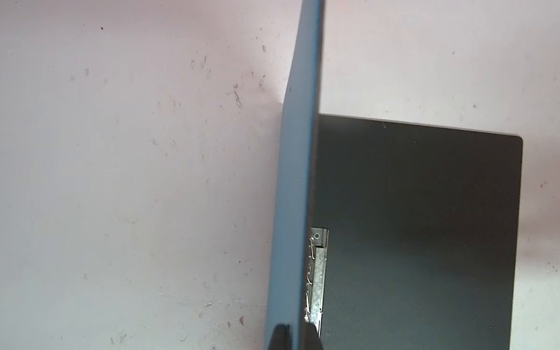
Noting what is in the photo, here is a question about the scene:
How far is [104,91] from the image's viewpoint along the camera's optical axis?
29.0 centimetres

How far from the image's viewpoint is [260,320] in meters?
0.301

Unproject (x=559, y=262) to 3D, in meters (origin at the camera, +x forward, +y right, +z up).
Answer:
(0.326, 0.295, -0.087)

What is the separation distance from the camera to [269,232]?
0.302m

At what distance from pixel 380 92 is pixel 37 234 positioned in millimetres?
344

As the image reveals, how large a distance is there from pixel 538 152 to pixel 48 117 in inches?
19.09

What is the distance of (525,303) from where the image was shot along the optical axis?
322 millimetres

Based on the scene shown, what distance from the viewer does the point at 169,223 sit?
0.295 metres

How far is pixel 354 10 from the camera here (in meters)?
0.308

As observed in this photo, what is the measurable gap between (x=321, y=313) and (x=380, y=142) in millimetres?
166

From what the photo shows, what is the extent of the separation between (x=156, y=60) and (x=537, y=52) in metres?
0.390

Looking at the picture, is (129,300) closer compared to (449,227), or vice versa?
(129,300)

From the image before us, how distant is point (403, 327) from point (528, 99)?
10.14 inches

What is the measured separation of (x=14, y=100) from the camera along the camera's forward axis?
0.934ft

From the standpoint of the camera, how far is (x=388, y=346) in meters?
0.311

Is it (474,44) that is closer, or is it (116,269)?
(116,269)

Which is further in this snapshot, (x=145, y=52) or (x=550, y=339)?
(x=550, y=339)

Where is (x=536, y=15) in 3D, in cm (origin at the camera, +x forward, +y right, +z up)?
(32.3, 27.3, 15.9)

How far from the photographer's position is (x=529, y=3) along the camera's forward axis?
323 mm

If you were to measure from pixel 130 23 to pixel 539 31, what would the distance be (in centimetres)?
41.7

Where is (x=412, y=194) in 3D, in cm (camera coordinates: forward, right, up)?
(31.2, 13.4, -1.8)
